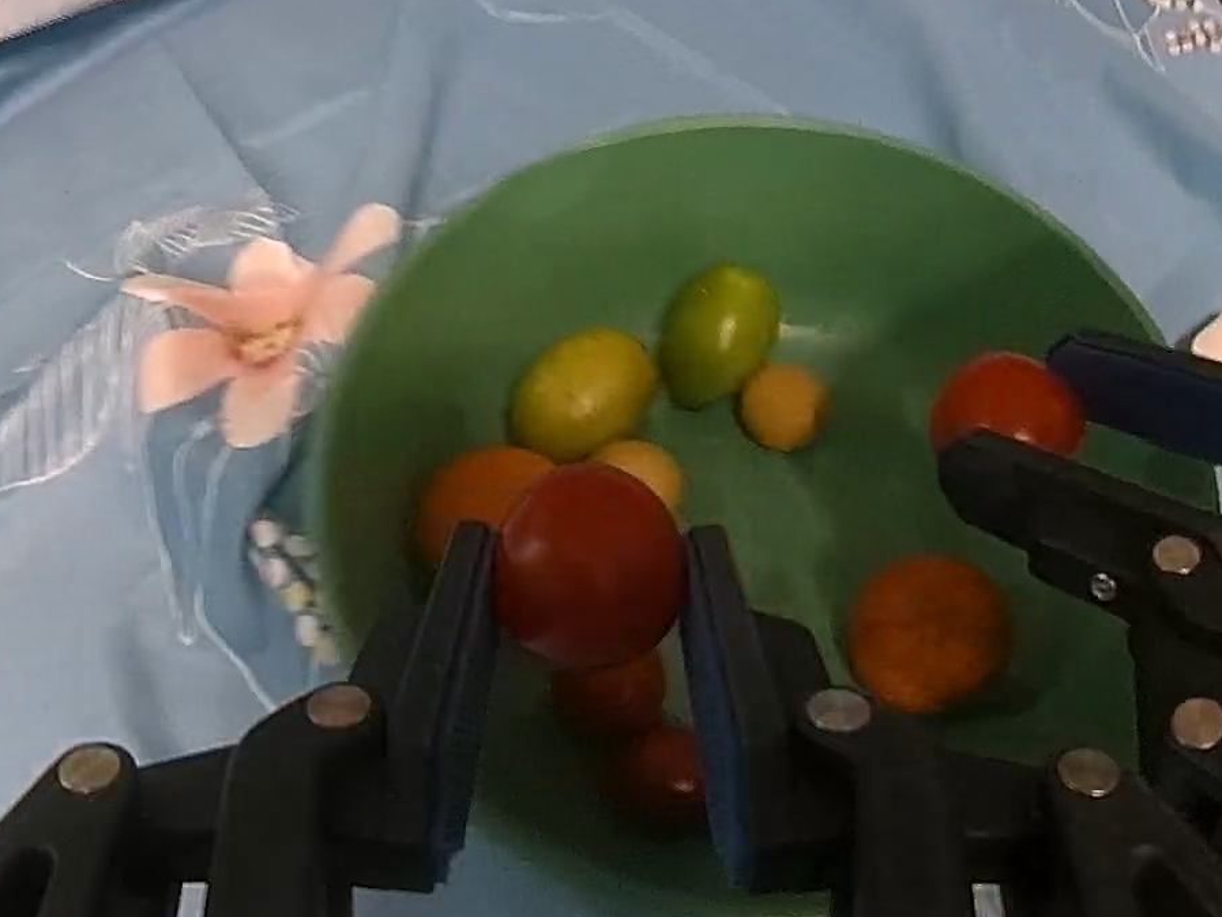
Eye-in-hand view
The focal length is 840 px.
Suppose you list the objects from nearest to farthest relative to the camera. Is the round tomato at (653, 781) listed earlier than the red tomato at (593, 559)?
No
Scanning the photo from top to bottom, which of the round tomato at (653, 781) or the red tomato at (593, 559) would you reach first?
The red tomato
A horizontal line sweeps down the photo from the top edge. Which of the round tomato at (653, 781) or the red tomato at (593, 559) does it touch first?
The red tomato
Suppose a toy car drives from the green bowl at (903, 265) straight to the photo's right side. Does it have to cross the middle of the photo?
No
